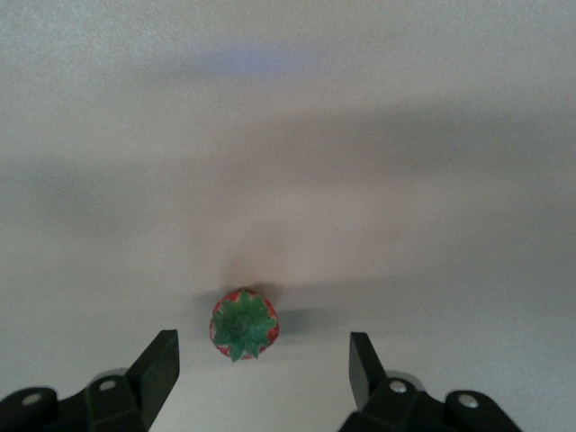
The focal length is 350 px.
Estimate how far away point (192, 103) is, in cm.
14.7
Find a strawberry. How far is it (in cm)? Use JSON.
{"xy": [245, 328], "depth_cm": 16.3}
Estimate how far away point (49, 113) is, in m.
0.147
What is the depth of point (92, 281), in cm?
17.7
